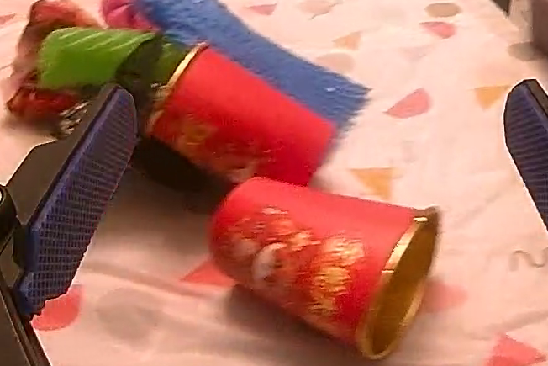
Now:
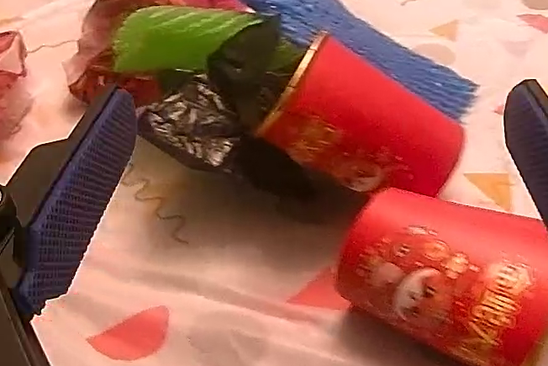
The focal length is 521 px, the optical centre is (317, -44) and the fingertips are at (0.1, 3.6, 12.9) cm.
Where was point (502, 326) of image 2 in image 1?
[337, 292]
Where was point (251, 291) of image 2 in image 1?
[151, 271]
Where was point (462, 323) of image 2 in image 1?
[306, 291]
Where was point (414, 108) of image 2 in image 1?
[286, 108]
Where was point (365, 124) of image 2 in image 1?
[233, 121]
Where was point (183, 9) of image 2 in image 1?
[92, 30]
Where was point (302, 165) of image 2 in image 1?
[192, 161]
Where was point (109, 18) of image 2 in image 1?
[37, 42]
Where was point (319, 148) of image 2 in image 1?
[196, 143]
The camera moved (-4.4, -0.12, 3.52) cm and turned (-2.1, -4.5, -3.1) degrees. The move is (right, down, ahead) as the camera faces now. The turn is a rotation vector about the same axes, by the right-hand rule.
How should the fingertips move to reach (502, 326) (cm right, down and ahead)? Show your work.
In image 1: (337, 292)
Lens distortion: too large to triangulate
Estimated depth ≈ 12.4 cm
Right of the camera ≈ 5.7 cm
Down from the camera ≈ 11.5 cm
Offset = (right, down, depth) − fingertips = (5.7, 11.5, 12.4) − (0.1, 3.6, 12.9) = (5.6, 7.9, -0.5) cm
If I closed now, would that point be between the fingertips? no
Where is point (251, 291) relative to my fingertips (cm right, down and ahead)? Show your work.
In image 1: (151, 271)
Lens distortion: too large to triangulate
Estimated depth ≈ 19.0 cm
Right of the camera ≈ -2.8 cm
Down from the camera ≈ 14.4 cm
Offset = (right, down, depth) − fingertips = (-2.8, 14.4, 19.0) − (0.1, 3.6, 12.9) = (-2.9, 10.8, 6.1) cm
If I closed now, would that point be between the fingertips? no
